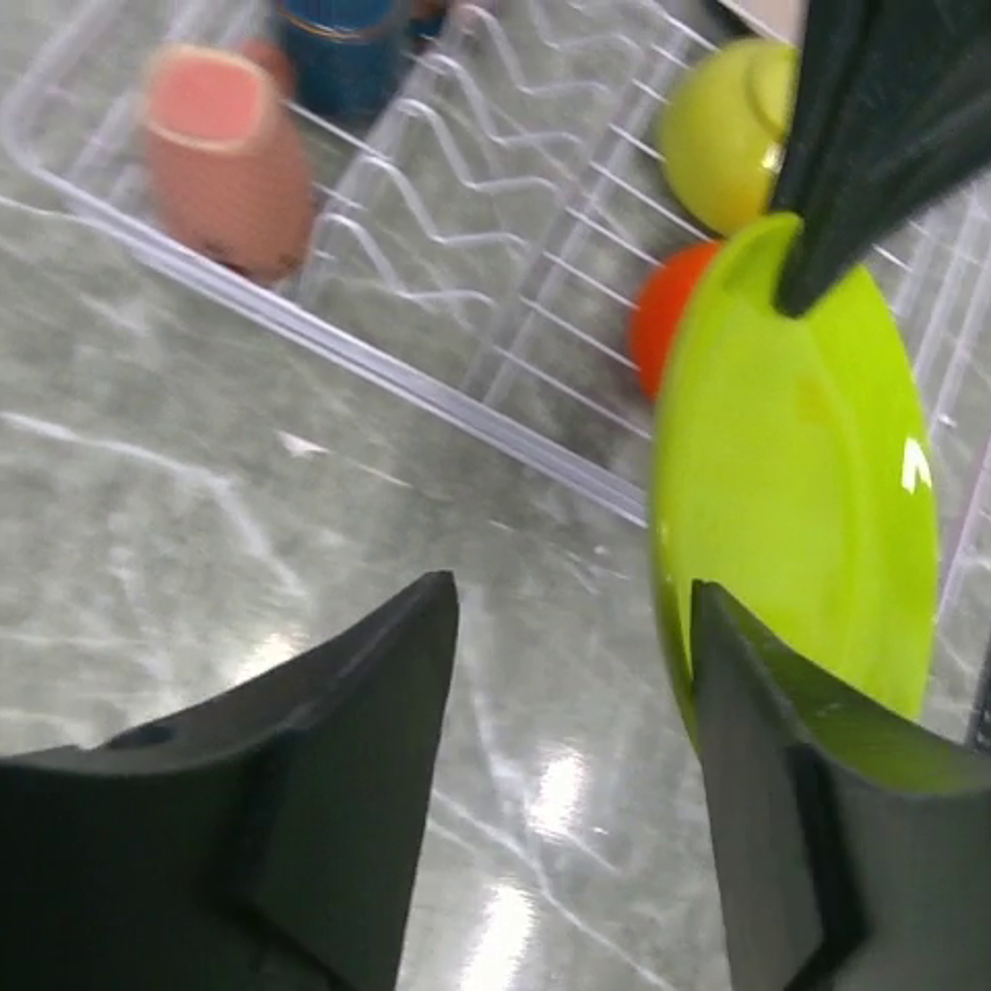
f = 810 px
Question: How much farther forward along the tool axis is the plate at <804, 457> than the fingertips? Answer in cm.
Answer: Around 7.0 cm forward.

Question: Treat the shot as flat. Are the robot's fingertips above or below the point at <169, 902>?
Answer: In the shot, the robot's fingertips are above the point at <169, 902>.

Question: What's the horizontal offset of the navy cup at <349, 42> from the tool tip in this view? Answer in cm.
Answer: 10.8 cm left or so.

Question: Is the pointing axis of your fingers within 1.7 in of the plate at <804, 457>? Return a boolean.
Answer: false

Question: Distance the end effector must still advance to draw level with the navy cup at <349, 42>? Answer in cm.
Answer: 29.1 cm from the fingertips.

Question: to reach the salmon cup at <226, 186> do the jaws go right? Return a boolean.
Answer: false

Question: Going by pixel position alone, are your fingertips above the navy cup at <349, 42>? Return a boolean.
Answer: False.

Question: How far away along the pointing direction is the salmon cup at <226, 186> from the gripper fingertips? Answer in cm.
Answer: Around 20.2 cm forward.

